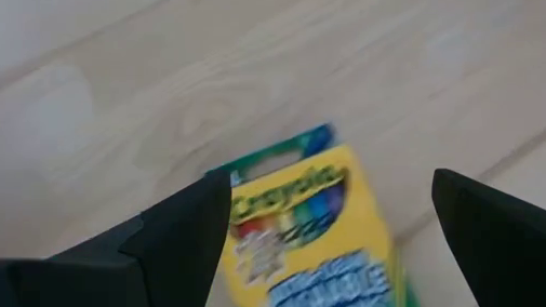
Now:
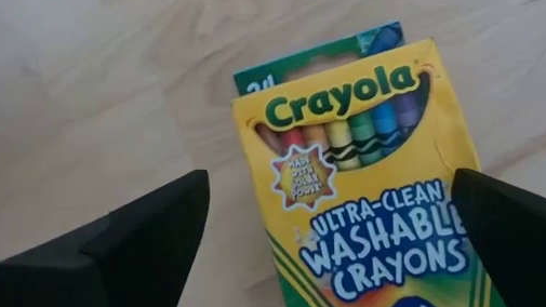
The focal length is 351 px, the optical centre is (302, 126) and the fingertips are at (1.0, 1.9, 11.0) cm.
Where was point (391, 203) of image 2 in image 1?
[326, 272]
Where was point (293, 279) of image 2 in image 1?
out of view
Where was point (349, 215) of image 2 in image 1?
[296, 285]
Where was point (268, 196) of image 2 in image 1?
[233, 276]
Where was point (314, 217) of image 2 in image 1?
[269, 289]
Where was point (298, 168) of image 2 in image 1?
[255, 251]
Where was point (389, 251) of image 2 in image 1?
out of view
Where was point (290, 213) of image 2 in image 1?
[251, 287]
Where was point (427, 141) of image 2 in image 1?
[350, 220]
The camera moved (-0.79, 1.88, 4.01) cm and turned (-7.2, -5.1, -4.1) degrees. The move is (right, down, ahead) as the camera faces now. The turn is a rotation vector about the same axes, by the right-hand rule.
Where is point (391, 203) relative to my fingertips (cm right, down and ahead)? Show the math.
In image 1: (326, 272)
Lens distortion: small
Corrected for the turn = (326, 272) rotated by (7.2, 5.1, 4.1) degrees = (347, 226)
Shift in x = 347 - 391 = -44 px
Pixels from centre = 347 - 302 = 45 px
Depth = (focal length × move right - pixels from centre × move ahead) / shift = (351 × (-0.79) - 45 × 4.01) / (-44) = (-277.29 - 180.45) / (-44) = -457.74 / (-44) = 10.4 cm
Right of the camera = (x - centre x) × depth / focal length = (391 - 302) × 10.4 / 351 = 2.6 cm
Down from the camera = (y - centre y) × depth / focal length = (203 - 126) × 10.4 / 351 = 2.3 cm
Offset = (right, down, depth) - fingertips = (2.6, 2.3, 10.4) - (1.0, 1.9, 11.0) = (1.6, 0.4, -0.6) cm
Between the fingers? yes
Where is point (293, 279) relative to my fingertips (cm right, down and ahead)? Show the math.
In image 1: out of view, so can't triangulate
Depth ≈ 10.7 cm
Right of the camera = (x - centre x) × depth / focal length = (293 - 302) × 10.7 / 351 = -0.3 cm
Down from the camera = (y - centre y) × depth / focal length = (279 - 126) × 10.7 / 351 = 4.7 cm
Offset = (right, down, depth) - fingertips = (-0.3, 4.7, 10.7) - (1.0, 1.9, 11.0) = (-1.3, 2.8, -0.3) cm
Between the fingers? no
